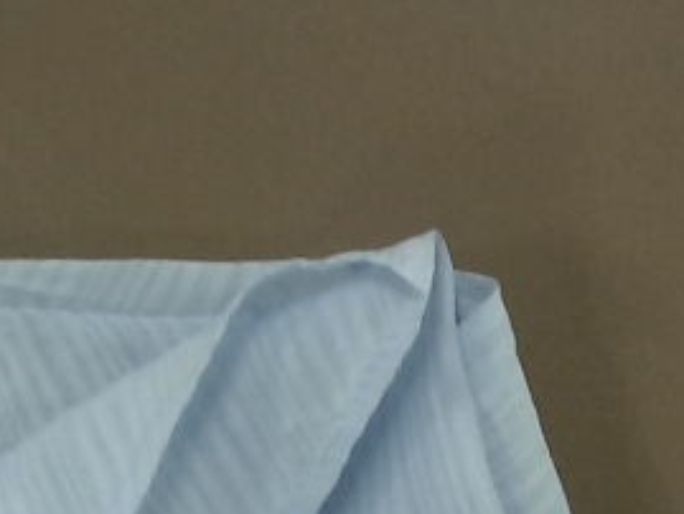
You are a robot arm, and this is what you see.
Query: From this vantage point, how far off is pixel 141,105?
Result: ~26.2 centimetres
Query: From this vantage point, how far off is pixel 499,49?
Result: ~24.4 centimetres
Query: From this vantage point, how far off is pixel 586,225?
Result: ~23.8 centimetres
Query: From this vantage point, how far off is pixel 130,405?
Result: ~25.7 centimetres
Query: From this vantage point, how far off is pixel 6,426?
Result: ~26.6 centimetres
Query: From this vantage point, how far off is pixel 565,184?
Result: ~24.0 centimetres
